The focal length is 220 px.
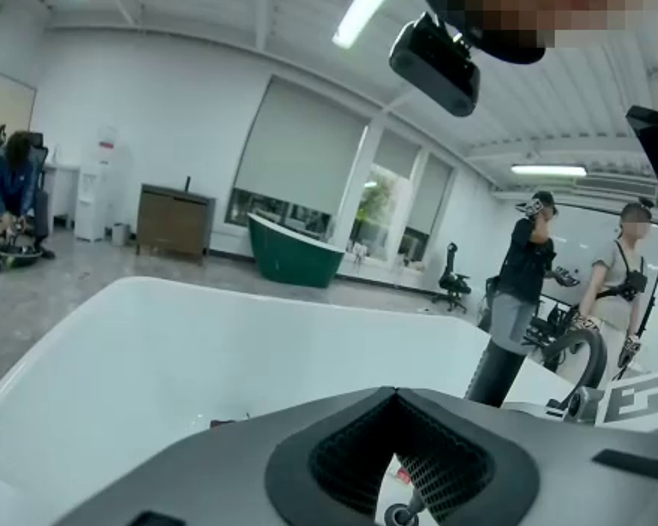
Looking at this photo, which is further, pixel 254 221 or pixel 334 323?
pixel 254 221

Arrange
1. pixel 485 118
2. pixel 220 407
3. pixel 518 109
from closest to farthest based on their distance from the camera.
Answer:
1. pixel 220 407
2. pixel 518 109
3. pixel 485 118

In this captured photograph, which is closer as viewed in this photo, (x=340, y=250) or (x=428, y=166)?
(x=340, y=250)

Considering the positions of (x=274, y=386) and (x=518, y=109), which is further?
(x=518, y=109)

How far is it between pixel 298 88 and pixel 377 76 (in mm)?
1053

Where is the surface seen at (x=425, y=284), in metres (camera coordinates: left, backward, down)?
(-1.803, -3.965, 0.404)

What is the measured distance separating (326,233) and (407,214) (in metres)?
1.36

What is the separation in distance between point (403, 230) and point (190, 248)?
2.98m

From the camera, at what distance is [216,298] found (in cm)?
66.5

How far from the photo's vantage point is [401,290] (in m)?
3.76

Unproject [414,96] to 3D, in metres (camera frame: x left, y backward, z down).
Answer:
(-1.020, -2.536, -2.295)

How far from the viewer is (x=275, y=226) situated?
267.9 centimetres

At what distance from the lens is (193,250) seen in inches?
94.50

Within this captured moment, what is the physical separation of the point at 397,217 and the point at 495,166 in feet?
7.17

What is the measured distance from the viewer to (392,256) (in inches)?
143.73

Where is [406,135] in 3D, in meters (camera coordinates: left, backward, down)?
(-1.117, -3.192, -2.062)

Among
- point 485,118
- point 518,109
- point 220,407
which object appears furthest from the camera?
point 485,118

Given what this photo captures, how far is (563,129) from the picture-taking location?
1523 millimetres

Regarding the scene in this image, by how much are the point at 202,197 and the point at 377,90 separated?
2551mm

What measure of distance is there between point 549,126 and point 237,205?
406.9cm

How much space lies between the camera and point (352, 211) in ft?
10.94

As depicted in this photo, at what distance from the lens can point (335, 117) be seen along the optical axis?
2965 millimetres

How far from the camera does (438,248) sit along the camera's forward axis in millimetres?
3830
